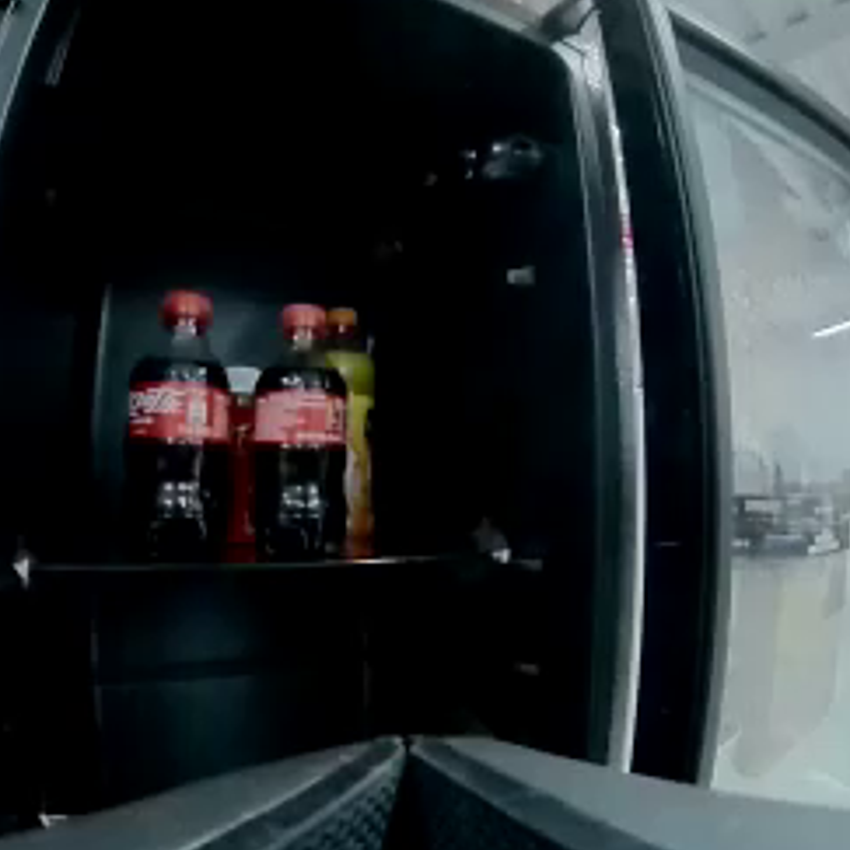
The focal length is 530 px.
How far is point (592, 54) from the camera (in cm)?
31.3
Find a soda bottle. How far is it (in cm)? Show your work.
Pixel: (299, 445)
Edge pixels: (253, 431), (344, 433)
Apparent span = √((344 − 253)² + (433 − 431)²) = 91 px
Real span ≈ 6.4 cm
Depth = focal length × real span / apparent span = 530 × 6.4 / 91 = 37.3 cm
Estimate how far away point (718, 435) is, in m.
0.260
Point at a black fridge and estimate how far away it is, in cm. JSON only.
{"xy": [610, 253], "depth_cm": 30.1}
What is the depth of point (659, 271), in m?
0.283
